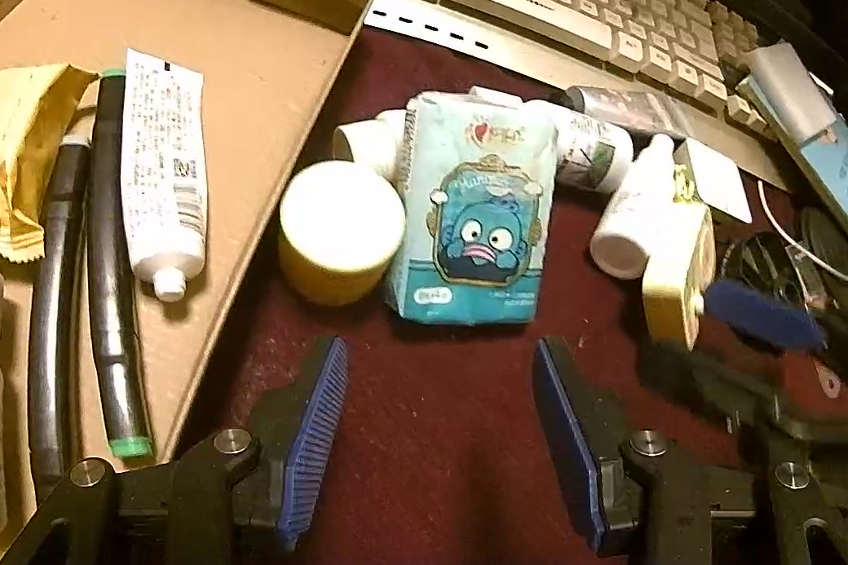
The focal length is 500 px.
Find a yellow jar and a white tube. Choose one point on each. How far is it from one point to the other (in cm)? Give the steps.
Yellow jar: pixel (342, 235), depth ≈ 15.0 cm
White tube: pixel (166, 169), depth ≈ 15.4 cm
Gap in the image plane ≈ 6.8 cm
Depth gap = 15.4 − 15.0 = 0.4 cm
Straight-line distance = √(gap in the image plane² + depth gap²) = √(6.8² + 0.4²) = 6.8 cm
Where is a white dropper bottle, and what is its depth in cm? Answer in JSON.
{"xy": [631, 210], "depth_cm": 20.6}
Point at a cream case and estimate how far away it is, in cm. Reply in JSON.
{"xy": [676, 284], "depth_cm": 18.1}
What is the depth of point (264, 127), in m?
0.20
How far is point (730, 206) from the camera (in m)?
0.25
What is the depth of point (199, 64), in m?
0.20
